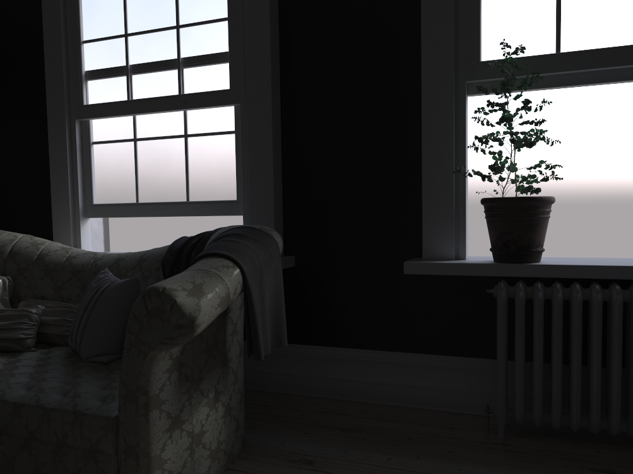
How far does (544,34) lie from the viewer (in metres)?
2.97

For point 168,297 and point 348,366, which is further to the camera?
point 348,366

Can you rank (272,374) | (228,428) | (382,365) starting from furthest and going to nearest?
(272,374)
(382,365)
(228,428)

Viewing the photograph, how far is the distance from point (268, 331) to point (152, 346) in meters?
0.55

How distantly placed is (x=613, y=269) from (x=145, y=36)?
3256mm

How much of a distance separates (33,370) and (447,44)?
276 centimetres

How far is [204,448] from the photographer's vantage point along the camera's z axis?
7.83ft

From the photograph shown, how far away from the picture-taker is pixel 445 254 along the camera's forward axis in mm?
3157

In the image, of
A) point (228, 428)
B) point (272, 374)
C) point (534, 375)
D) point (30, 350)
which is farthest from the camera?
point (272, 374)

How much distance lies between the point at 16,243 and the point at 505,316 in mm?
3072

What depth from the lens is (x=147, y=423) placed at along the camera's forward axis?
6.81ft

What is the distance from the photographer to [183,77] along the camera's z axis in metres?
3.79

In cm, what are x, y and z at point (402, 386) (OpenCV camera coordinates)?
(52, 91, 340)

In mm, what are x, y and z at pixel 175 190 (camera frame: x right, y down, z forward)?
(-984, -328, 3920)

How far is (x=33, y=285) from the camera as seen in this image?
3.52m

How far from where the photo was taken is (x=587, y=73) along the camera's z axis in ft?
9.62

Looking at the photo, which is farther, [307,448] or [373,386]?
[373,386]

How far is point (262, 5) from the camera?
3.49 metres

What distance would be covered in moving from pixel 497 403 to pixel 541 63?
1789mm

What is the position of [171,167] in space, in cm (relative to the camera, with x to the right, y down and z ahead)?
(-101, -48, 392)

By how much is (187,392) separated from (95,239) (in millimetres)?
2593

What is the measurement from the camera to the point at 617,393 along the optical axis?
265 centimetres
